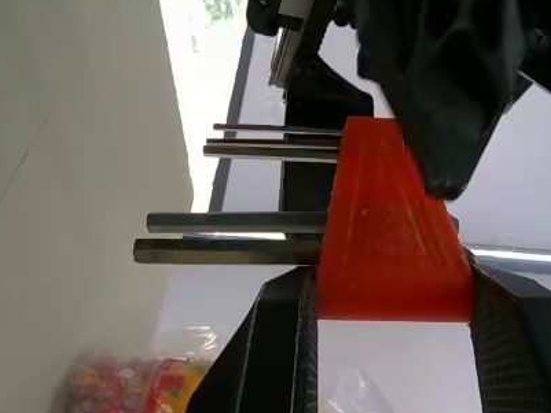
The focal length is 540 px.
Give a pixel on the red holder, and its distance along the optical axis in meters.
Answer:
(386, 227), 0.100 meters

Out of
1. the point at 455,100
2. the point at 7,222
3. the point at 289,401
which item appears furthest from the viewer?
the point at 7,222

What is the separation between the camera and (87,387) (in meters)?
0.419

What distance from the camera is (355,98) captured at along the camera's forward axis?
168 millimetres

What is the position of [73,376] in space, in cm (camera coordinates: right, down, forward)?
(-15.8, 13.4, 42.7)

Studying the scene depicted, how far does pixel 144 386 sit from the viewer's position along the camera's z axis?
1.369 ft

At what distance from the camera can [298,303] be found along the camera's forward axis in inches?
3.20

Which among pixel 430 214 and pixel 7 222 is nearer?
pixel 430 214

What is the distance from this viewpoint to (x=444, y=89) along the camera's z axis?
3.50 inches

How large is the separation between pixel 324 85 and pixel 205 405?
0.118 m

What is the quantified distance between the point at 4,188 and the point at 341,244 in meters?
0.313

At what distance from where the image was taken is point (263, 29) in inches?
6.01

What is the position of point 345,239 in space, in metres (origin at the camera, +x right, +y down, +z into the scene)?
(0.013, 0.006, 0.099)

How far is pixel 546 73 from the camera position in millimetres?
147

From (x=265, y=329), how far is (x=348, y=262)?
0.086ft

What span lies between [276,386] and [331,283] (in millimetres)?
33

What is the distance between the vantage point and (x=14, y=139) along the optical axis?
1.191ft

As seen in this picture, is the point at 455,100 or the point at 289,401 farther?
the point at 455,100
